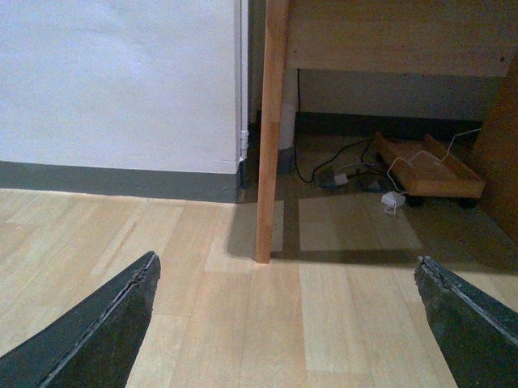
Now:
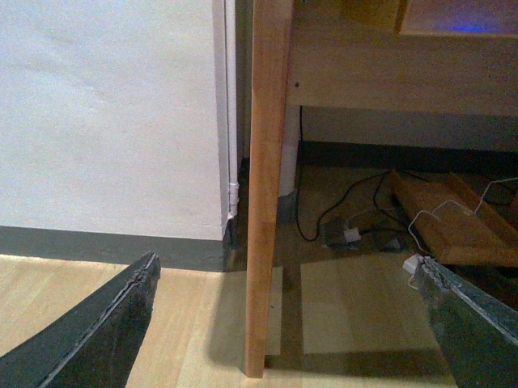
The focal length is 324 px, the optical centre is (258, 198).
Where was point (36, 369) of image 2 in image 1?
on the gripper
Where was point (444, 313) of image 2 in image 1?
on the gripper
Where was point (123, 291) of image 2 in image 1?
on the gripper
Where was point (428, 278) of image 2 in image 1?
on the gripper
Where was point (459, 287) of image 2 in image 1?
on the gripper
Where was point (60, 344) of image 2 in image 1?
on the gripper
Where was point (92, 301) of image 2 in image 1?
on the gripper
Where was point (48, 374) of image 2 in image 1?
on the gripper
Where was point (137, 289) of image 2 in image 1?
on the gripper
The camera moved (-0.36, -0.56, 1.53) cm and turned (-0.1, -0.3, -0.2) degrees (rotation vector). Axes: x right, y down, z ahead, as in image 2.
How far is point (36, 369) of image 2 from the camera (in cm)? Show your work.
In image 1: it moves with the camera, so can't triangulate
Estimated depth ≈ 5.8 cm
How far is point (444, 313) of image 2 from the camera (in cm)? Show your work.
In image 1: it moves with the camera, so can't triangulate
Estimated depth ≈ 8.7 cm
